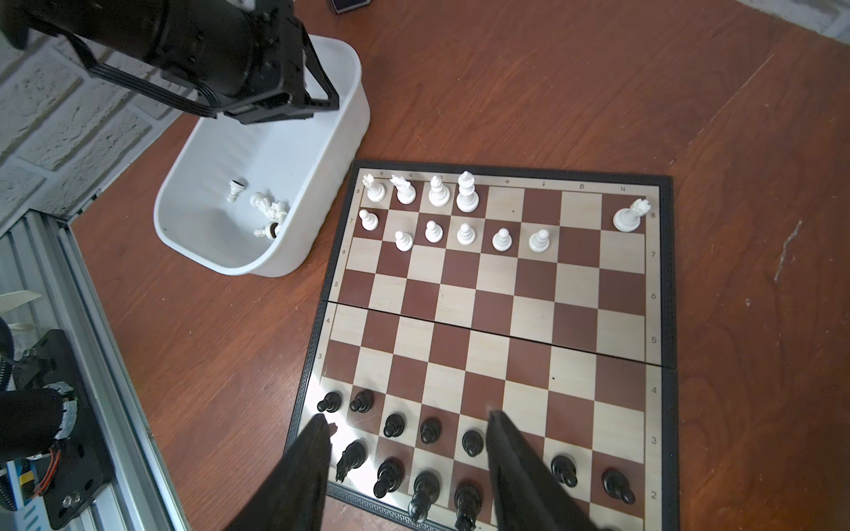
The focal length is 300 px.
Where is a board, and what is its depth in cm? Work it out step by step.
Pixel: (467, 330)
Edges: (311, 341), (675, 357)
Span in the image = √((675 - 311)² + (357 - 341)²) = 364 px
Actual span ≈ 29.3 cm
Depth = focal length × actual span / span in the image = 300 × 29.3 / 364 = 24.1 cm
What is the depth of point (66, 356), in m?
0.354
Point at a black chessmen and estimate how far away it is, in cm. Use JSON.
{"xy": [615, 482], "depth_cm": 19.9}
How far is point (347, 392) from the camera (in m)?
0.263
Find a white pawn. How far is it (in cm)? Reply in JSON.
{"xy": [538, 242], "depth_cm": 24.5}
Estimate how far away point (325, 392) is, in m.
0.268
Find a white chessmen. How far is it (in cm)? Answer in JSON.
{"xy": [627, 218], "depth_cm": 23.9}
